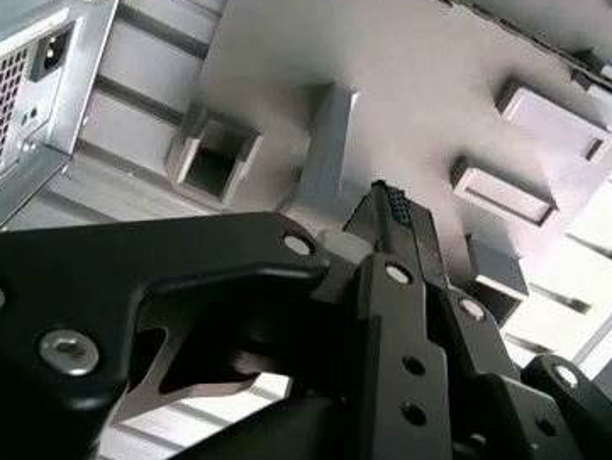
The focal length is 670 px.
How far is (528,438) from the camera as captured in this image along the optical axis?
8.9 centimetres

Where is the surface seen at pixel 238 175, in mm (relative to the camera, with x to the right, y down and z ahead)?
(-33, -26, 336)

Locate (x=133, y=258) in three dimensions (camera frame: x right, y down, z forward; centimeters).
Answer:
(-2.4, 0.4, 9.6)

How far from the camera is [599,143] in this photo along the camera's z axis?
0.338 meters

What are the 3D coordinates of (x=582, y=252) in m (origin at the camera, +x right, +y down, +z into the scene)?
(0.163, 0.013, 0.388)

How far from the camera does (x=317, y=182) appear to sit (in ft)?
0.799

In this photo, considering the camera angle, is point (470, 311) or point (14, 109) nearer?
point (470, 311)

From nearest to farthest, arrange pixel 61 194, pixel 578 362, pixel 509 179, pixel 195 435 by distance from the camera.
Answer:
pixel 509 179 < pixel 61 194 < pixel 578 362 < pixel 195 435

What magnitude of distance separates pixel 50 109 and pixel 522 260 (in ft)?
0.893

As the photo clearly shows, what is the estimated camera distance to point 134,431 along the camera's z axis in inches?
19.25

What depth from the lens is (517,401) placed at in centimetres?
9.7

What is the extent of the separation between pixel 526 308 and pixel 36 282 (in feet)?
1.211

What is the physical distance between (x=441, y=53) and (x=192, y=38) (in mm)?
126

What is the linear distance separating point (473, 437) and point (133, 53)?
0.305 m

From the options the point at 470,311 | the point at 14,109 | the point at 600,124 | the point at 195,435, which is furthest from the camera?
the point at 195,435

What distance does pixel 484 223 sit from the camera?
376 mm

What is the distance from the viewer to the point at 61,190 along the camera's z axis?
0.399 m

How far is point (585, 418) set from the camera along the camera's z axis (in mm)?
108

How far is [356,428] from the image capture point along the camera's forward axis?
3.19 inches

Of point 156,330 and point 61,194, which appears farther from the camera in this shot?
point 61,194

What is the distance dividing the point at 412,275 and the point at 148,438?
41.6 cm

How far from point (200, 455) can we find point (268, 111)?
0.971 feet

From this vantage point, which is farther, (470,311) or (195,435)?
(195,435)
